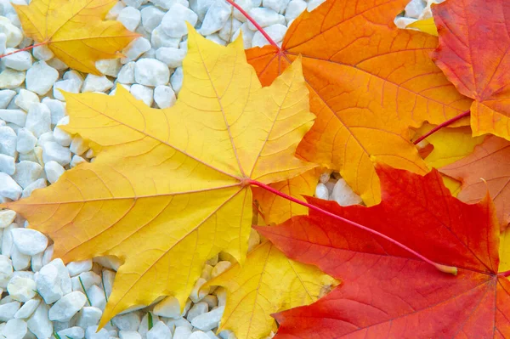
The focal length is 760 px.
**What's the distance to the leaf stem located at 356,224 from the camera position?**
34cm

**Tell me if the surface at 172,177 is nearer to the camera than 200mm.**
No

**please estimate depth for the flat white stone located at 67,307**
35cm

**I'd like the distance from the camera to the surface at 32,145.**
37cm

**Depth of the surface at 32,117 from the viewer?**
37cm

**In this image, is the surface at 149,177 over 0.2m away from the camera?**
Yes

